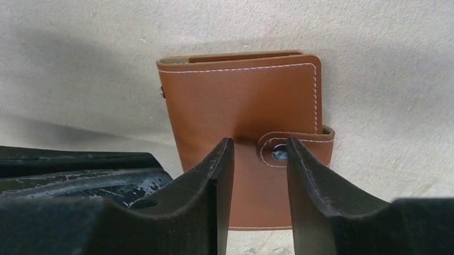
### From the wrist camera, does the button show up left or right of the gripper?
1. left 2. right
2.

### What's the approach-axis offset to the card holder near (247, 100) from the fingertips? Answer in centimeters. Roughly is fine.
2 centimetres

